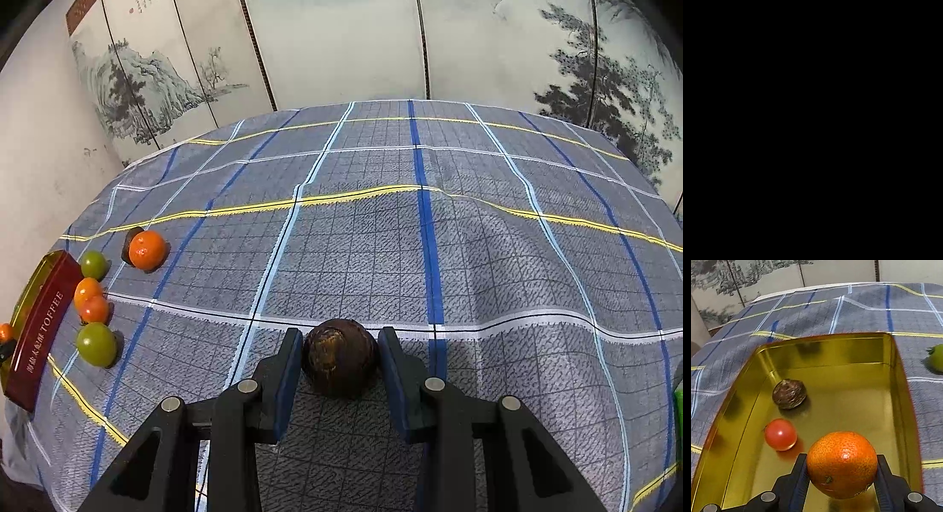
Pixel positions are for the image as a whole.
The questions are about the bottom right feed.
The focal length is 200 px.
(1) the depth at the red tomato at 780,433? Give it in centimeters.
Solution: 17.6 centimeters.
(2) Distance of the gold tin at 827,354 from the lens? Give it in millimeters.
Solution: 254 millimeters.
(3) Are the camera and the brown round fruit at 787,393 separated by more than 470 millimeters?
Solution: No.
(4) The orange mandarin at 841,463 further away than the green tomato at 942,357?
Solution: No.
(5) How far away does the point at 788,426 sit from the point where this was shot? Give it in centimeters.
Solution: 18.1 centimeters.
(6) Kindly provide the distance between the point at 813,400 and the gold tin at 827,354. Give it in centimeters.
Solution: 6.4 centimeters.
